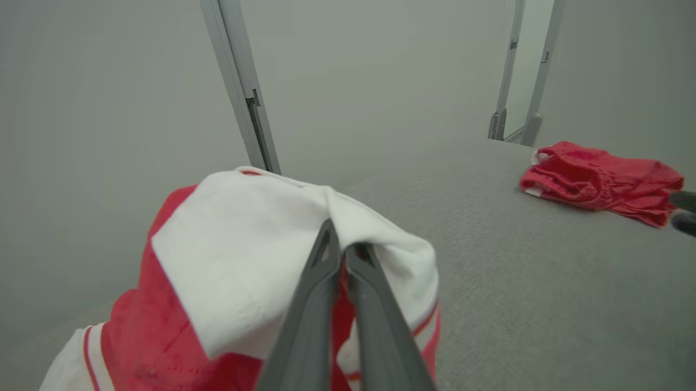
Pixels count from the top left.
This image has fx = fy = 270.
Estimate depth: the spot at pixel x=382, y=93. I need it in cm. 74.9
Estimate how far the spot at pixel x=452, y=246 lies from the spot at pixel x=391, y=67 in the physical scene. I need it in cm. 60.1
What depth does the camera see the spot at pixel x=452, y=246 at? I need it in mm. 313
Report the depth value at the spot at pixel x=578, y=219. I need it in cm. 34.5
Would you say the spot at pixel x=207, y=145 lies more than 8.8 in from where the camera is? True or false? True
